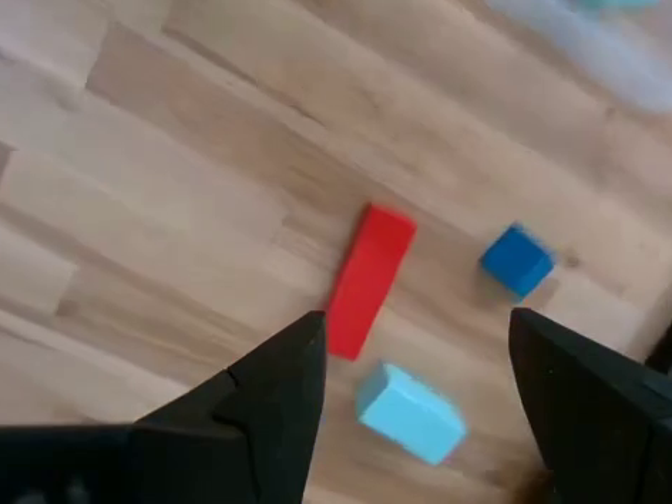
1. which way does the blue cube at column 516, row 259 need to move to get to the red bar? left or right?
left
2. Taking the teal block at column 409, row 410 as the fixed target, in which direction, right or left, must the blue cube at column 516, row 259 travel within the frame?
left
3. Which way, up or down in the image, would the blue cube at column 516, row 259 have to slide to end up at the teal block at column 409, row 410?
down
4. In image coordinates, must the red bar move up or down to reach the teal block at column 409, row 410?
down
